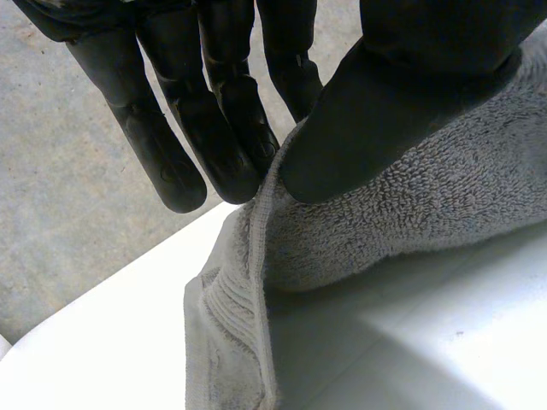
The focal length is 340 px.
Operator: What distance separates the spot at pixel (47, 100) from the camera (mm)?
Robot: 556 mm
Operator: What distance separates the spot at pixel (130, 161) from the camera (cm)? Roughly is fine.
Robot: 61 cm
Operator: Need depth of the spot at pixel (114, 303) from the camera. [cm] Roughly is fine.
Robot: 48 cm
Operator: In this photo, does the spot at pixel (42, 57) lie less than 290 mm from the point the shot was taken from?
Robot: no
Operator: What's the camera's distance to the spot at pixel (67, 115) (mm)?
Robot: 569 mm
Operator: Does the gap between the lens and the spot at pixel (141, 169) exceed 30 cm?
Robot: yes
